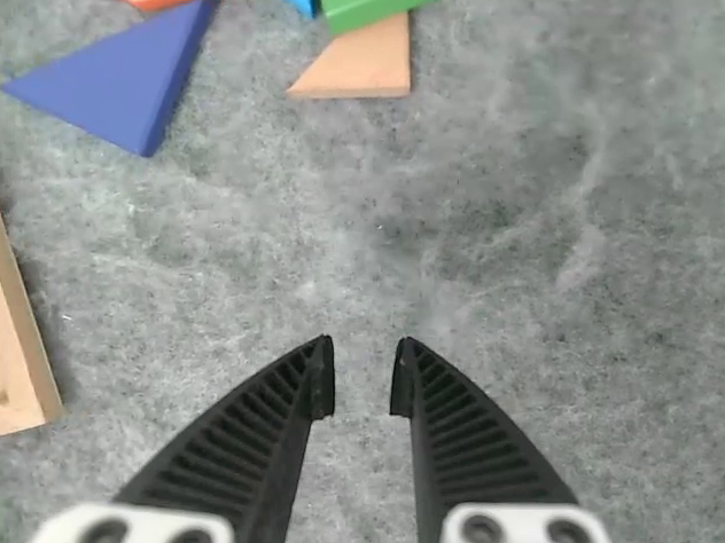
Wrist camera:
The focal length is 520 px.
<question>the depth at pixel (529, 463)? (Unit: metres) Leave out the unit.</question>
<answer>0.087</answer>
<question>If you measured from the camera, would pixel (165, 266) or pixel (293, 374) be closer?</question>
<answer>pixel (293, 374)</answer>
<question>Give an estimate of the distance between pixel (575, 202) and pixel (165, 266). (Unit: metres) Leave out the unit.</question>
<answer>0.127</answer>
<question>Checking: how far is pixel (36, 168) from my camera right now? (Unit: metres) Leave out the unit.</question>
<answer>0.166</answer>
